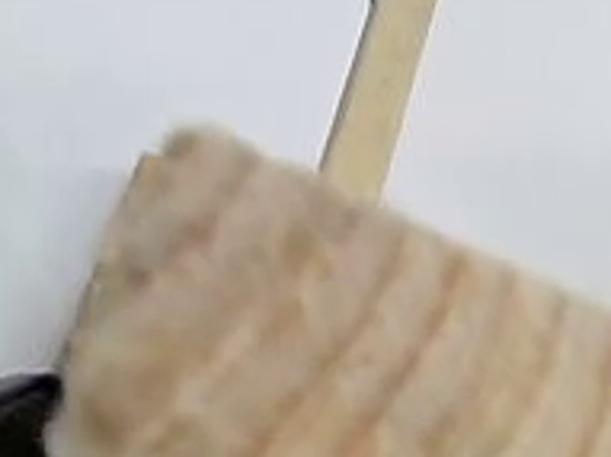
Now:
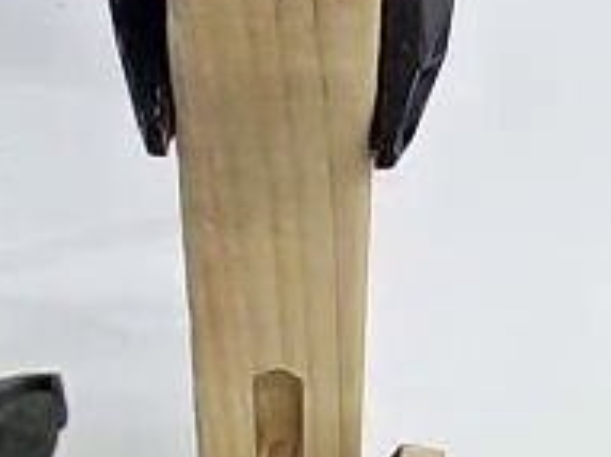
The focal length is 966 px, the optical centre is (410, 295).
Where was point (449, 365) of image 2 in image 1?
out of view
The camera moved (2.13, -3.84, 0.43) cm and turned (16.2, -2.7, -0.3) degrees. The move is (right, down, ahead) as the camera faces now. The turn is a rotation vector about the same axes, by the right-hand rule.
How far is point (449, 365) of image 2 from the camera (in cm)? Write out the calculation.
In image 1: out of view, so can't triangulate
Depth ≈ 41.8 cm
